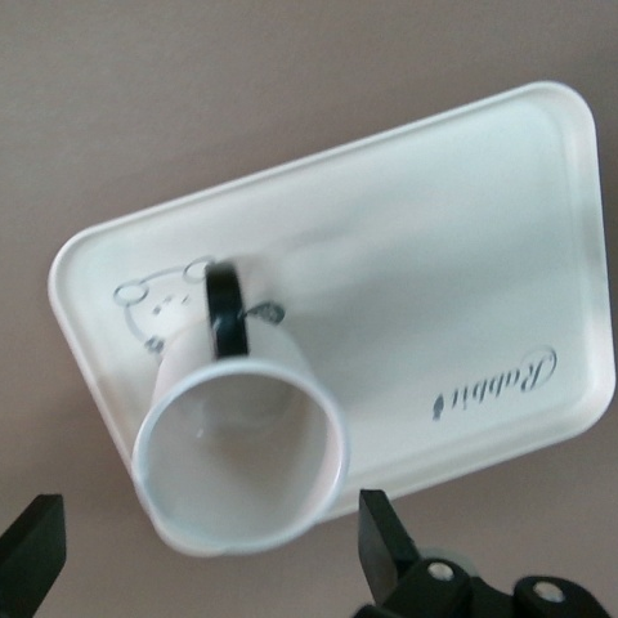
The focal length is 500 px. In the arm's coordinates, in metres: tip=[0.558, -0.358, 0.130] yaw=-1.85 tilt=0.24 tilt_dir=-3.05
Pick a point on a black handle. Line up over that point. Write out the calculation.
Black handle: pixel (225, 308)
Spot straight below the gripper: (207, 350)
Gap right in the image ≈ 0.009 m
Gap up in the image ≈ 0.046 m
Image right, in the arm's axes = (cos(yaw), sin(yaw)) = (cos(-1.85), sin(-1.85)) = (-0.276, -0.961)
Image up, in the arm's axes = (-sin(yaw), cos(yaw)) = (0.961, -0.276)
Move = gap right × image right + gap up × image up = 0.009 × (-0.276, -0.961) + 0.046 × (0.961, -0.276) = (0.042, -0.021) m
New position = tip + move = (0.558, -0.358) + (0.042, -0.021) = (0.600, -0.379) m
Length of the move = √(0.042² + (-0.021)²) = 0.047 m
Lined up already (within 0.02 m)? 0.047 ≥ 0.02, so no
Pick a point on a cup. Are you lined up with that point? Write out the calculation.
Cup: pixel (240, 464)
Spot straight below the gripper: (207, 350)
Gap right in the image ≈ 0.015 m
Gap up in the image ≈ -0.060 m
Image right, in the arm's axes = (cos(yaw), sin(yaw)) = (cos(-1.85), sin(-1.85)) = (-0.276, -0.961)
Image up, in the arm's axes = (-sin(yaw), cos(yaw)) = (0.961, -0.276)
Move = gap right × image right + gap up × image up = 0.015 × (-0.276, -0.961) + (-0.060) × (0.961, -0.276) = (-0.062, 0.002) m
New position = tip + move = (0.558, -0.358) + (-0.062, 0.002) = (0.496, -0.356) m
Length of the move = √((-0.062)² + 0.002²) = 0.062 m
Lined up (within 0.02 m)? 0.062 ≥ 0.02, so no
